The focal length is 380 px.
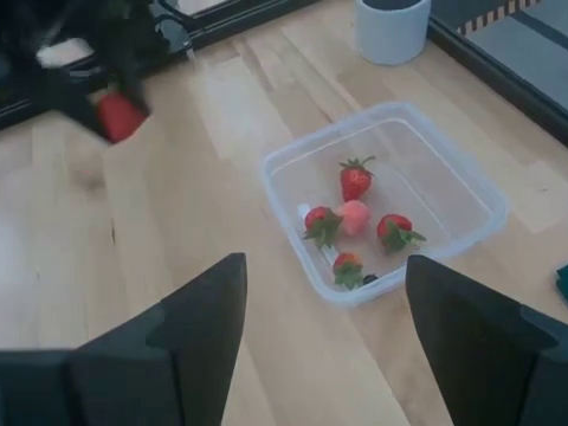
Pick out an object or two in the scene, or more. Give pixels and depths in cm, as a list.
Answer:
- tupperware [386,195]: 39.6 cm
- berry [121,114]: 28.5 cm

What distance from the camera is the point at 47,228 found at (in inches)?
18.17

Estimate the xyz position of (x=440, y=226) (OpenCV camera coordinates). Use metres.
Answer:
(0.150, 0.013, 0.363)

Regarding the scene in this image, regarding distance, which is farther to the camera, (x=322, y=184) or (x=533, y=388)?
(x=322, y=184)

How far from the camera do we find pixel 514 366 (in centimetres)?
6.5

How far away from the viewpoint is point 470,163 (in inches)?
12.48

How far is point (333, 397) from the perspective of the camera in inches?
11.91

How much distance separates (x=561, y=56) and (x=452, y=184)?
6.465 feet

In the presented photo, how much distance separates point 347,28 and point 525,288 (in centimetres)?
44.4

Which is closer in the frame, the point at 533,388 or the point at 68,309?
the point at 533,388

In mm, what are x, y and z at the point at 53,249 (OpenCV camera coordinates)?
(-262, 41, 442)

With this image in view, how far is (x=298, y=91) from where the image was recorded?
518 millimetres

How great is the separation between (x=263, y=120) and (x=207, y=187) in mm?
120

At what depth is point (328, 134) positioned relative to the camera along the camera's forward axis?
372 millimetres

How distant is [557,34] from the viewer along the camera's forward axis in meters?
1.850

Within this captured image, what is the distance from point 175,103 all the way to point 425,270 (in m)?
0.522

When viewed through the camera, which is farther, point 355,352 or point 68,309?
point 68,309

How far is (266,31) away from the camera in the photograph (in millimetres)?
613
